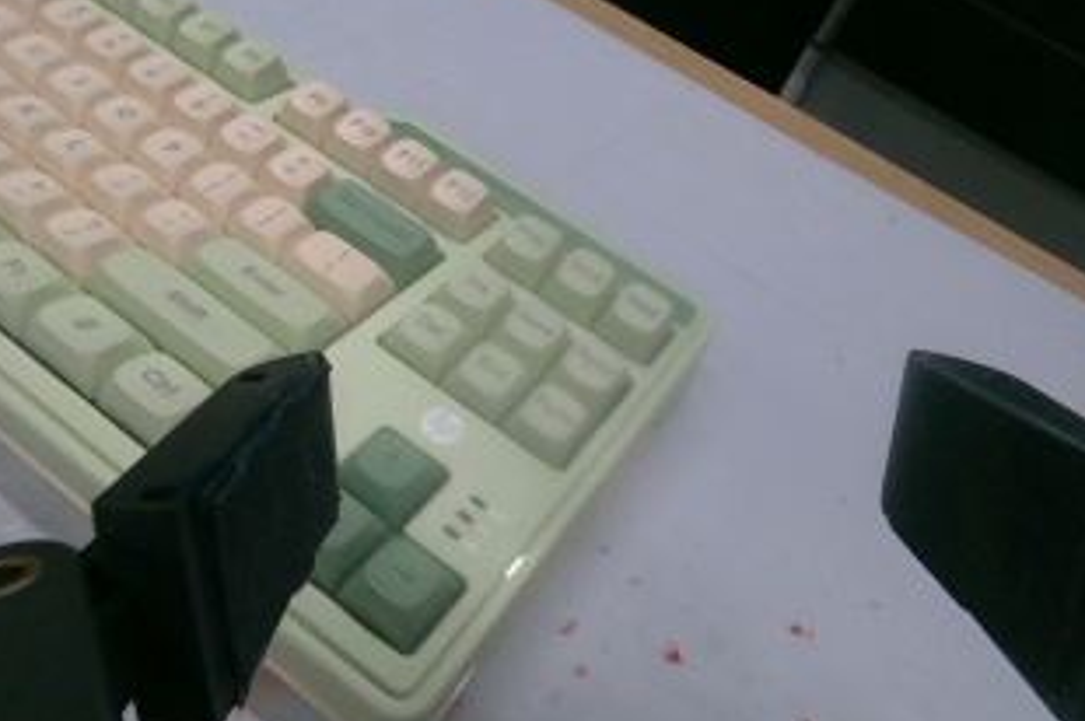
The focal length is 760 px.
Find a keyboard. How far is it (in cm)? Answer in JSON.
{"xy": [124, 215], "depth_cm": 19.4}
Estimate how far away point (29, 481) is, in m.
0.169
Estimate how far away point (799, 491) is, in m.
0.241
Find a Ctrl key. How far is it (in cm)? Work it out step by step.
Pixel: (152, 390)
Edges: (119, 424), (179, 364)
Apparent size = sqrt((179 - 119)^2 + (424 - 364)^2) = 85 px
True size ≈ 1.7 cm
Distance = focal length * true size / apparent size = 760 * 1.7 / 85 = 15.2 cm
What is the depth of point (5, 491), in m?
0.166
